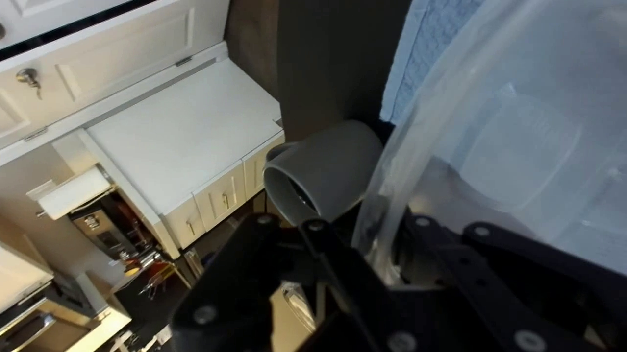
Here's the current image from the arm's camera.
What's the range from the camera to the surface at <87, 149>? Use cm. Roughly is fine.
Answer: roughly 176 cm
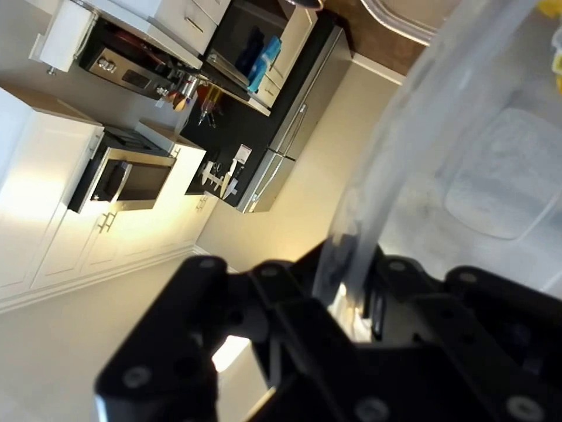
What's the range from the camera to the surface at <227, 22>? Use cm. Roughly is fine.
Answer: roughly 197 cm
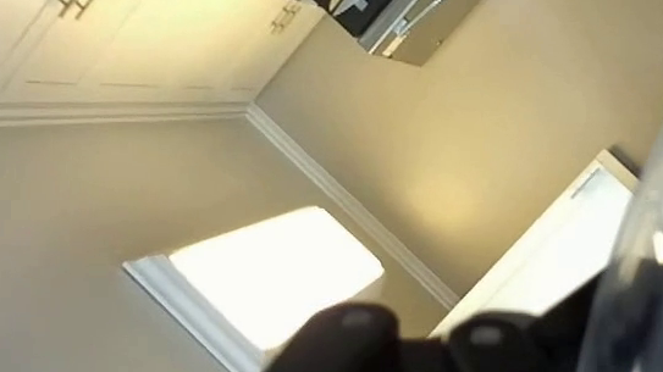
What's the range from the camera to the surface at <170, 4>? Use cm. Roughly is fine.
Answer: roughly 285 cm
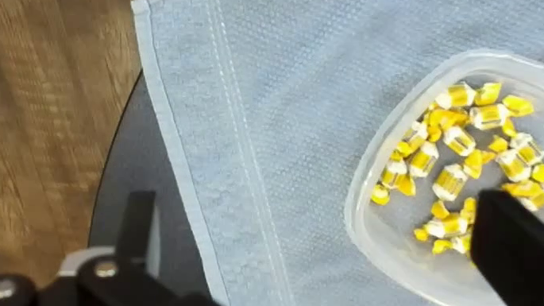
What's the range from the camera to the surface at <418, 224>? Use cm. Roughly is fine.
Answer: roughly 47 cm
